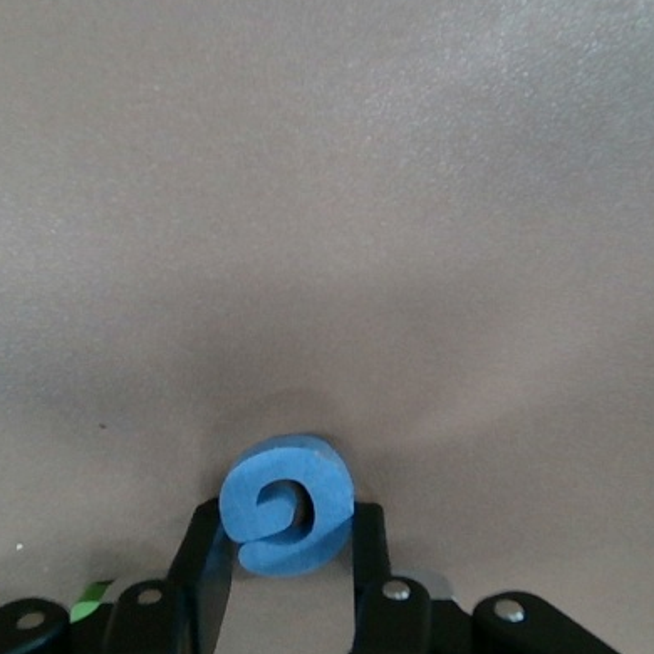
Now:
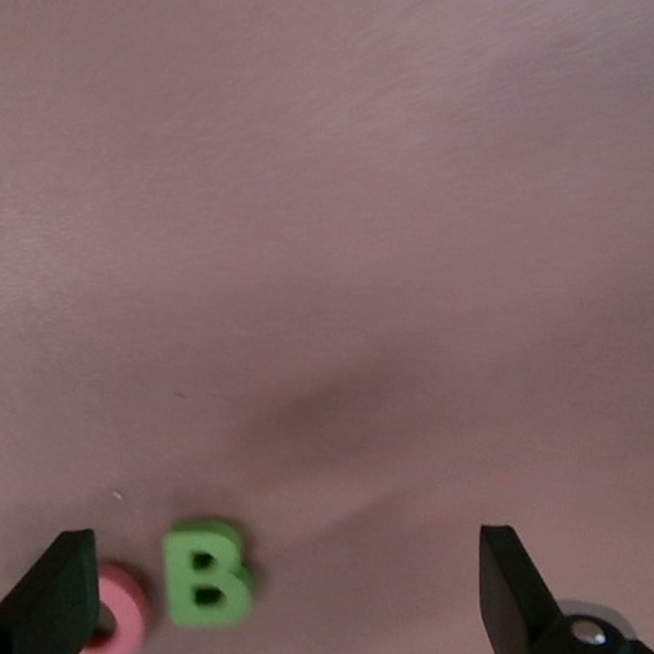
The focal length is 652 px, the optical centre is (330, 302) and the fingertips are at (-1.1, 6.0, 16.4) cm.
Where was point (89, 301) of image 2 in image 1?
out of view
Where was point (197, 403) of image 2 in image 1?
[123, 436]
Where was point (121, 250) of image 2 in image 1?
[38, 241]
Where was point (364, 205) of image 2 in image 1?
[348, 200]
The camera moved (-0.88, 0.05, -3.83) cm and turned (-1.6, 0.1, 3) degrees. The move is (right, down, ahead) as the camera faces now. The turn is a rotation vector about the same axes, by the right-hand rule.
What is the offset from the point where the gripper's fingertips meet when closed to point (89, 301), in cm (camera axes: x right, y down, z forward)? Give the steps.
Same point in image 1: out of view, so can't triangulate
Depth ≈ 19.1 cm
Right of the camera = (x - centre x) * depth / focal length = (89 - 330) * 19.1 / 652 = -7.1 cm
Down from the camera = (y - centre y) * depth / focal length = (301 - 302) * 19.1 / 652 = 0.0 cm
Offset = (right, down, depth) - fingertips = (-7.1, 0.0, 19.1) - (-1.1, 6.0, 16.4) = (-6.0, -6.0, 2.7) cm
Between the fingers? no
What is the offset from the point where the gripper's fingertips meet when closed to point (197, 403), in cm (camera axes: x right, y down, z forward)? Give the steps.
Same point in image 1: (123, 436)
Lens distortion: small
Without the rotation = (123, 436) rotated by (1.6, -0.1, -3) degrees = (130, 428)
Disparity in x = 130 - 197 = -67 px
Pixels from centre = 130 - 330 = -200 px
Depth = (focal length * move right - pixels from centre * move ahead) / disparity = (652 * (-0.88) - (-200) * (-3.83)) / (-67) = (-573.76 - 766) / (-67) = -1339.76 / (-67) = 20.0 cm
Right of the camera = (x - centre x) * depth / focal length = (197 - 330) * 20.0 / 652 = -4.1 cm
Down from the camera = (y - centre y) * depth / focal length = (403 - 302) * 20.0 / 652 = 3.1 cm
Offset = (right, down, depth) - fingertips = (-4.1, 3.1, 20.0) - (-1.1, 6.0, 16.4) = (-3.0, -2.9, 3.6) cm
Between the fingers? no
